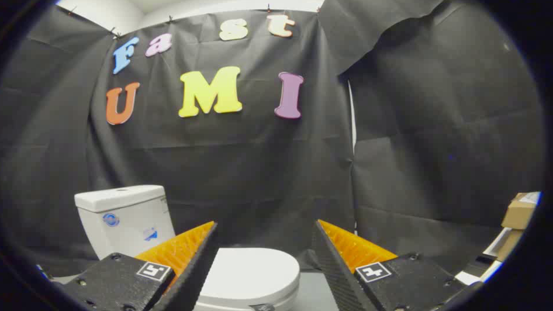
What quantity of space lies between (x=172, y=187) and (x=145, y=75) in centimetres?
88.6

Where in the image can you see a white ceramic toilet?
(241, 288)

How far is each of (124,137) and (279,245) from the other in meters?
1.317

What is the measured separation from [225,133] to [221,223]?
0.645 m

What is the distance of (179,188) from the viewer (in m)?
1.037

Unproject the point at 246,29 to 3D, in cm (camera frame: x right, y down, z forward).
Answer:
(-19.7, -100.3, 101.1)

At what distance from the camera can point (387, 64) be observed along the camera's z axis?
596mm

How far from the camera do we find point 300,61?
1.026 metres

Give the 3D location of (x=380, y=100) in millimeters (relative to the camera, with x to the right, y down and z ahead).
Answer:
(474, -283, 726)

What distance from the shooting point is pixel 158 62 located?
0.935 m

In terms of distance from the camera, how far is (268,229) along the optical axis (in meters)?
1.133

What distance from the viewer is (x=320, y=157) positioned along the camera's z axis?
1.057 m

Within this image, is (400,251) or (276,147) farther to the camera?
(276,147)

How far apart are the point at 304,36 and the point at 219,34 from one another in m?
0.588

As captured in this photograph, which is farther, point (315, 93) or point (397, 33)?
point (315, 93)

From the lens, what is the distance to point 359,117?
0.902m

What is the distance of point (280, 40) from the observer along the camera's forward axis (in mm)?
1027
